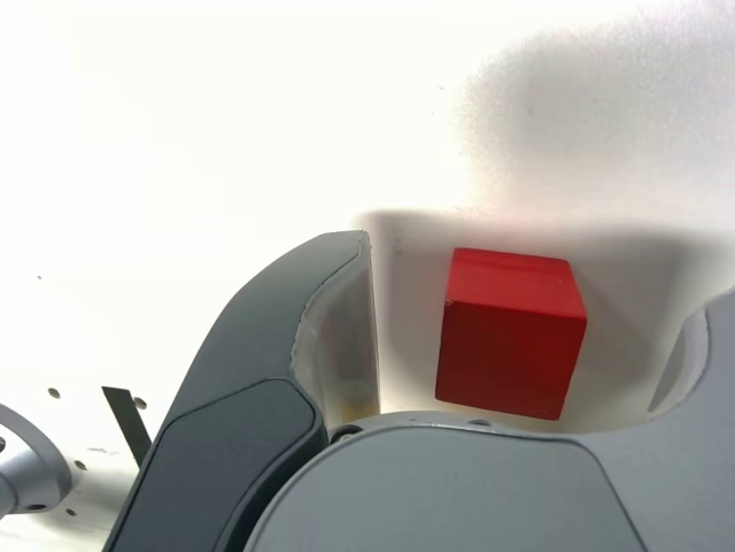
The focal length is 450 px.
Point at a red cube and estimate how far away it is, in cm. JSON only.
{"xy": [513, 324], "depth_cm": 13.1}
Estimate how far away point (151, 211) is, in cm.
19.3
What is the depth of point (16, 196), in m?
0.209
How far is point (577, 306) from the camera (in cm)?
13.1
